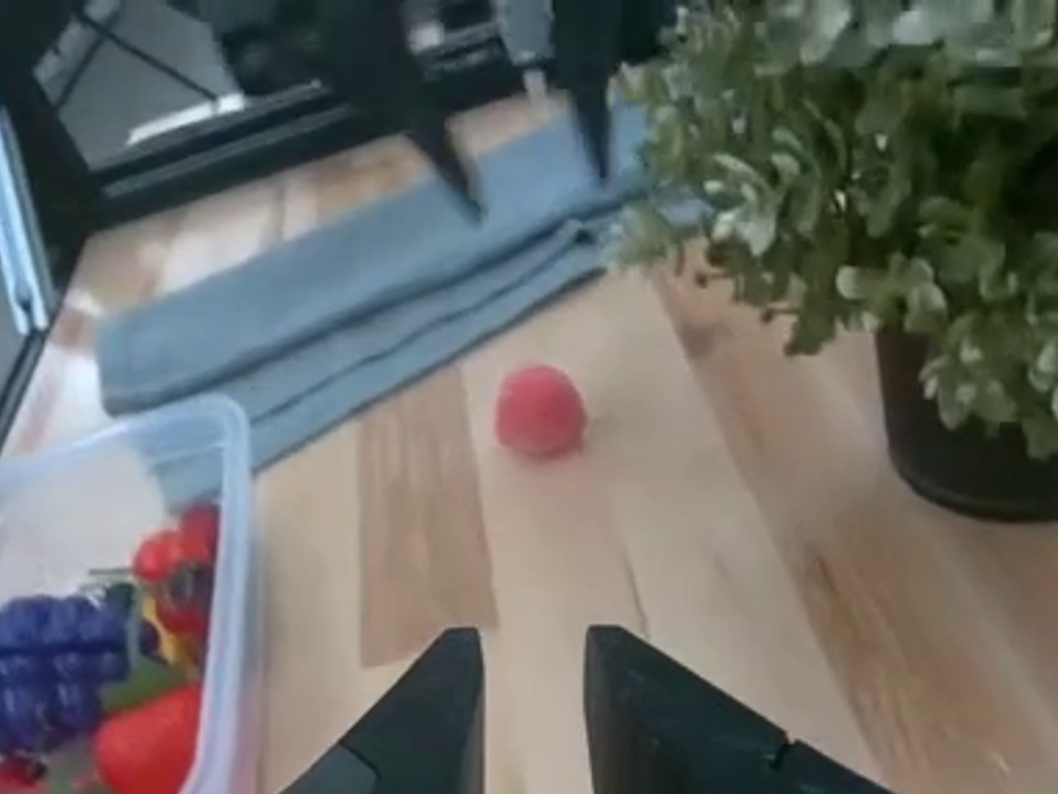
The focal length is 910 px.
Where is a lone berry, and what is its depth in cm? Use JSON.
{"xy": [540, 415], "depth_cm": 31.7}
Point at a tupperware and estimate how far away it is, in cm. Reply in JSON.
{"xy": [1, 545], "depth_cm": 32.8}
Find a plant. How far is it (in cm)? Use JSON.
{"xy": [973, 192], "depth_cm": 16.2}
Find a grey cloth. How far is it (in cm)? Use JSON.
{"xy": [359, 309], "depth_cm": 42.5}
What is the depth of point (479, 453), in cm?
34.1
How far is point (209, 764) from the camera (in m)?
0.214
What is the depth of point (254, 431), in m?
0.389
